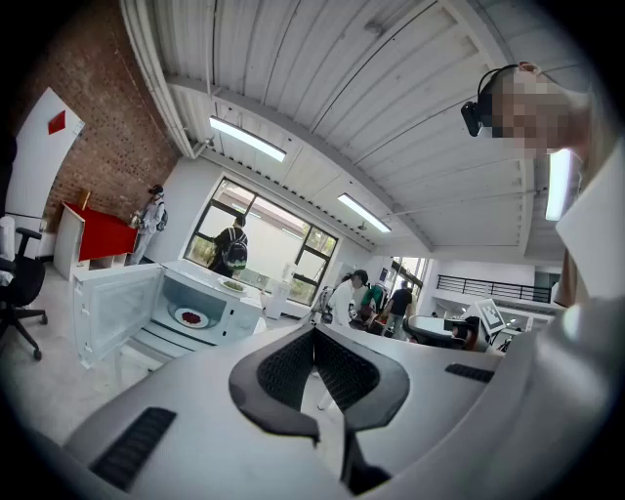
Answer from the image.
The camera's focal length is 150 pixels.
Operator: How far does the point at (432, 167) lie from the point of view of this shot? Answer in a sentence.
Robot: The depth of the point at (432, 167) is 1.36 m.
Operator: How far does the point at (183, 195) lie from the point of view of this shot? Answer in a sentence.
Robot: The depth of the point at (183, 195) is 2.59 m.
Operator: How far does the point at (324, 201) lie from the point of view of this shot? Answer in a sentence.
Robot: The depth of the point at (324, 201) is 3.38 m.
Operator: How far does the point at (243, 177) lie from the point of view of this shot? Answer in a sentence.
Robot: The depth of the point at (243, 177) is 3.18 m.
Operator: How far does the point at (308, 198) lie from the point of view of this shot? Answer in a sentence.
Robot: The depth of the point at (308, 198) is 3.55 m.
Operator: How far does the point at (181, 197) lie from the point of view of this shot? Answer in a sentence.
Robot: The depth of the point at (181, 197) is 2.57 m.
